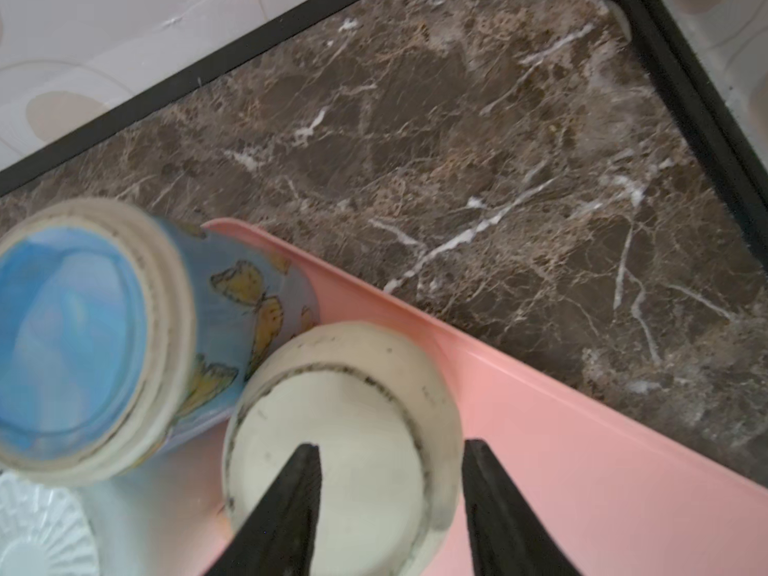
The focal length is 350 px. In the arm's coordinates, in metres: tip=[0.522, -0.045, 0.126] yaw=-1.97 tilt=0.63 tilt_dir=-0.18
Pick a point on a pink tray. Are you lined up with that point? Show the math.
Pink tray: at (642, 509)
Where the gripper would land if lowered straight down: (394, 443)
Error right in the image: about 0.112 m
Error up in the image: about -0.056 m
Image right, in the arm's axes = (cos(yaw), sin(yaw)) = (cos(-1.97), sin(-1.97)) = (-0.389, -0.921)
Image up, in the arm's axes = (-sin(yaw), cos(yaw)) = (0.921, -0.389)
Move = error right * image right + error up * image up = 0.112 * (-0.389, -0.921) + (-0.056) * (0.921, -0.389) = (-0.095, -0.081) m
Target = tip + move = (0.522, -0.045) + (-0.095, -0.081) = (0.427, -0.126) m
Length of the move = sqrt((-0.095)^2 + (-0.081)^2) = 0.125 m
Lined up (within 0.02 m)? 0.125 >= 0.02, so no
